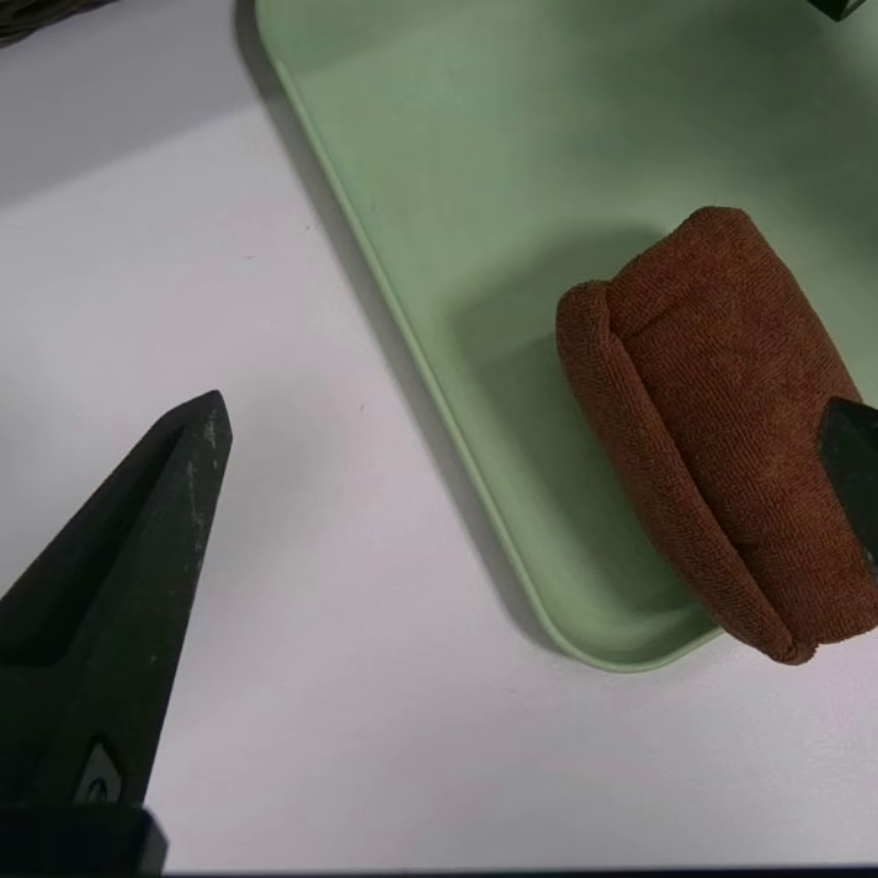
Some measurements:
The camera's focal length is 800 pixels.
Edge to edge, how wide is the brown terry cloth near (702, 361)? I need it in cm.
7.2 cm.

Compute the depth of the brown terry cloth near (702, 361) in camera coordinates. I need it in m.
0.214 m.

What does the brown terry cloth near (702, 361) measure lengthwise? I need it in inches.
4.7 in.

